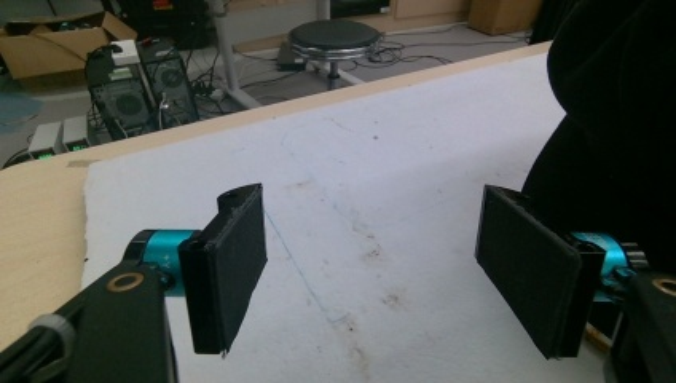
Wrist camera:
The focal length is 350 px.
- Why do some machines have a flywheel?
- A flywheel stores rotational energy, which helps keep the machine's speed steady.
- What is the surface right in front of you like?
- It is a tabletop covered with a white sheet that has some brownish smudges and faint lines on it.
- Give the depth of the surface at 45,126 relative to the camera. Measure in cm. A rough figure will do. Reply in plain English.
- From the lens, the surface at 45,126 is about 133 cm away.
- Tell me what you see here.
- Two black gripper fingers with teal fittings are held apart over a smudged white sheet on a table, with a round black stool, cables, electronics and cardboard boxes in the background and a dark shape on the right.
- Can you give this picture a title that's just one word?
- Workshop
